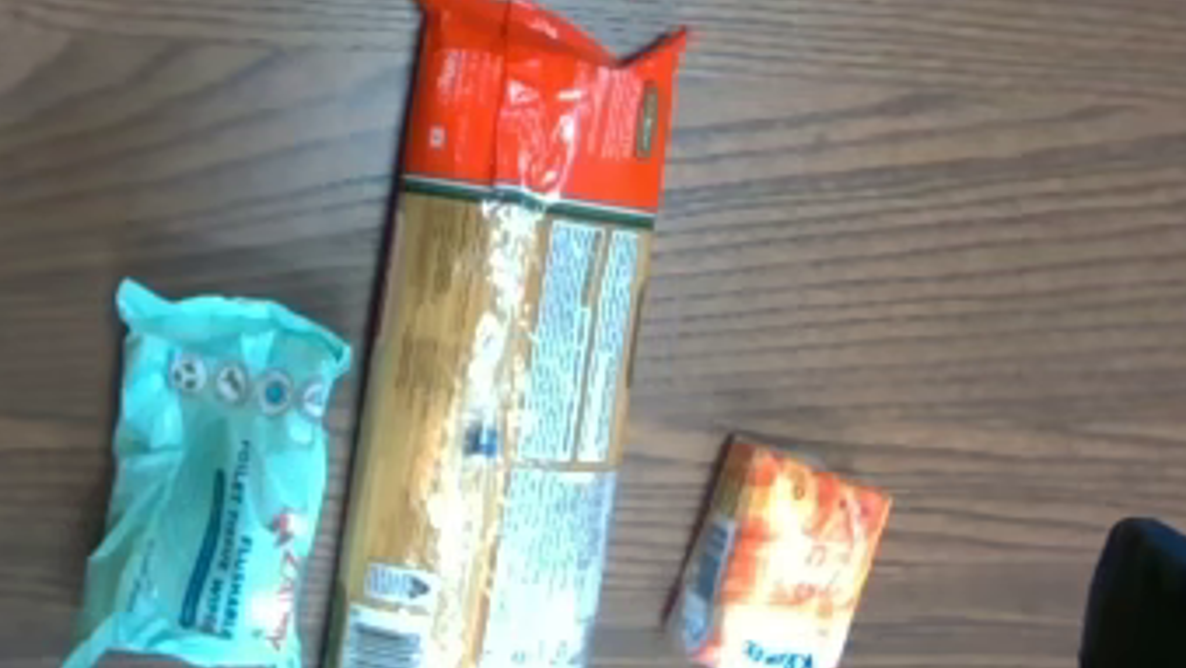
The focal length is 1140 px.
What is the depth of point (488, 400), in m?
0.352
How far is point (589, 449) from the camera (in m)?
0.361
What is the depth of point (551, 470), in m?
0.356
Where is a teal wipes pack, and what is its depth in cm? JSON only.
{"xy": [232, 368], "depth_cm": 35.5}
